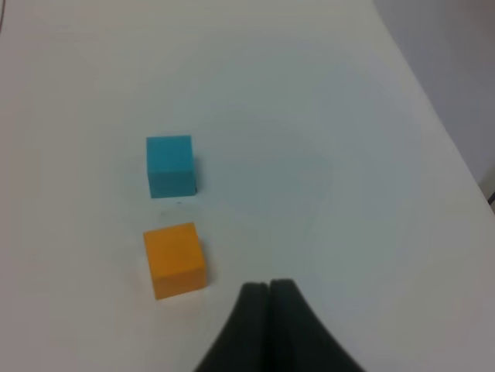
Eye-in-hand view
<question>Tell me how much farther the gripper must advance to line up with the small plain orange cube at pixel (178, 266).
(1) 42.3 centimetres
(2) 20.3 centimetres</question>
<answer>2</answer>
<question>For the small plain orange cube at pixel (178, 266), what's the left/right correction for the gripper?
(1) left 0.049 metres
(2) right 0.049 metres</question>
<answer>1</answer>
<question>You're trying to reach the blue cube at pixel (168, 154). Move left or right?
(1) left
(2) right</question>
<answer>1</answer>
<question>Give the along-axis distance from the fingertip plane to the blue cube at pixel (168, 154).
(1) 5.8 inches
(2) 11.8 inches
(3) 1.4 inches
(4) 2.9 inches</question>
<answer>2</answer>
